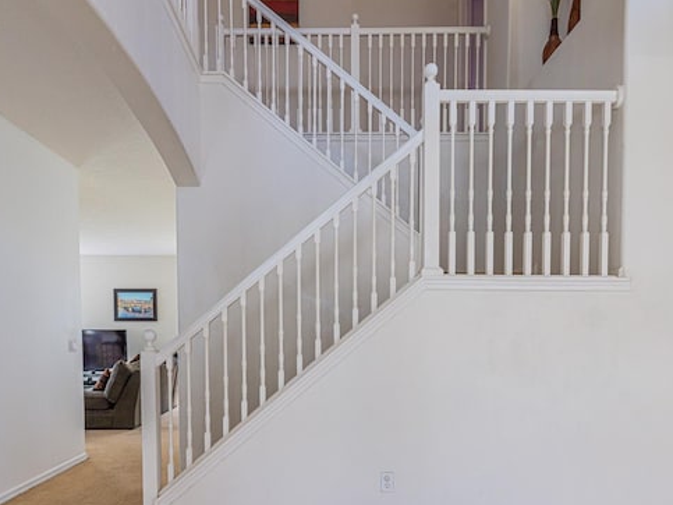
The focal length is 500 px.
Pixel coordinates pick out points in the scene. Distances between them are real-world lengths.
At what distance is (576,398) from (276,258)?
1711 millimetres

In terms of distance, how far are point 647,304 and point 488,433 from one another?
1058 mm

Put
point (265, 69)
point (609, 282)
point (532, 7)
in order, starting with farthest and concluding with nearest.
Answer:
1. point (265, 69)
2. point (532, 7)
3. point (609, 282)

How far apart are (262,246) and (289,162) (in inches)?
25.7

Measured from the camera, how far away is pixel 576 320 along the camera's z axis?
252cm

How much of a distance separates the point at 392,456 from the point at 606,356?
1.23 m

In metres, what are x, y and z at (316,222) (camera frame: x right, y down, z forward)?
(-0.10, -0.16, 2.59)

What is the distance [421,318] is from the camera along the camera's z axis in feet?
8.43

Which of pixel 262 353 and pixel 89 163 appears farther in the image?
pixel 89 163

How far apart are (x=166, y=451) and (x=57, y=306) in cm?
161

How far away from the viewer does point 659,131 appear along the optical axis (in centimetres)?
250

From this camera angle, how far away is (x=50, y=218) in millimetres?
3938

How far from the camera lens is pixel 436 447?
2.57 m

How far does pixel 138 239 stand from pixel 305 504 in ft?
17.3

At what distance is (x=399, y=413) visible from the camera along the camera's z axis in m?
2.58

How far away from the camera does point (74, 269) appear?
14.0 feet

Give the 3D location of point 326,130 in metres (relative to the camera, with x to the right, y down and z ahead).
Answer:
(-0.08, -1.06, 4.34)

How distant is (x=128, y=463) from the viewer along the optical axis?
4.20 meters

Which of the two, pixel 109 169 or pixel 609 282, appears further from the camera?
pixel 109 169

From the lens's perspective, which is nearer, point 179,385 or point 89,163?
point 179,385

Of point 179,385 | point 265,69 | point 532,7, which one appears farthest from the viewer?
point 265,69

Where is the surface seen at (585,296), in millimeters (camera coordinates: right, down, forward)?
(1294, 227, 2519)

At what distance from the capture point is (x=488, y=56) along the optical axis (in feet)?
15.2
